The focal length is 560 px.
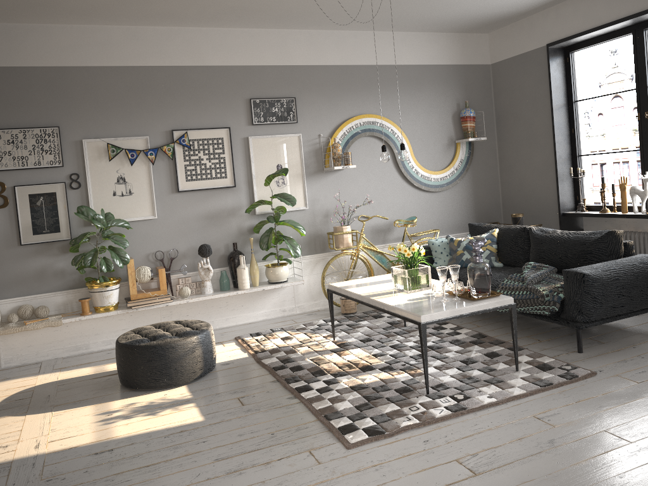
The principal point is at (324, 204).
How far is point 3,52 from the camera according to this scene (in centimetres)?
490

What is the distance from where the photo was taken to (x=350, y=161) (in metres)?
6.19

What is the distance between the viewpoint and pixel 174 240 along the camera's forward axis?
17.9 feet

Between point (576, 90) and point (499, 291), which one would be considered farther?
point (576, 90)

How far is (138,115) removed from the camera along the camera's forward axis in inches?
210

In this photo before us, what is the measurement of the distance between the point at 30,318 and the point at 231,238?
1938mm

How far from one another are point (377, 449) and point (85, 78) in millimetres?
4151

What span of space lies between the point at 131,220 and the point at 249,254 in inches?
47.2

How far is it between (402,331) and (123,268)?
8.72ft

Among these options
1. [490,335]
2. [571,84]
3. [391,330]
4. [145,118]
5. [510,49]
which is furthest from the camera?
[510,49]

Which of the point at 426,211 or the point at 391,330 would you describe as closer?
the point at 391,330

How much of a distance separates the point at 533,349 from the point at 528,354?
183mm

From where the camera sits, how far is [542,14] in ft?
20.0

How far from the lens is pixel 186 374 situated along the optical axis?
13.2ft

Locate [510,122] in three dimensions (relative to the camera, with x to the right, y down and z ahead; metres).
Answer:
(2.24, -0.98, 6.70)

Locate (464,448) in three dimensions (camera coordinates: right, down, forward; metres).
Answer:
(0.69, 1.20, 2.77)

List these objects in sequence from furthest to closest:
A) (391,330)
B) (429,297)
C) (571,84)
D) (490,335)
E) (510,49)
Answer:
1. (510,49)
2. (571,84)
3. (391,330)
4. (490,335)
5. (429,297)

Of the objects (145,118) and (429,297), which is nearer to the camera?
(429,297)

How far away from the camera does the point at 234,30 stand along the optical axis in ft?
18.7

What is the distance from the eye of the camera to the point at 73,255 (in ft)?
16.8

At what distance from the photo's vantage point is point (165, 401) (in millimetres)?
3749

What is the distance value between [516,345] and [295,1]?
11.2 feet

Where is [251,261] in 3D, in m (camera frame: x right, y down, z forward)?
(-0.72, 0.56, 5.53)
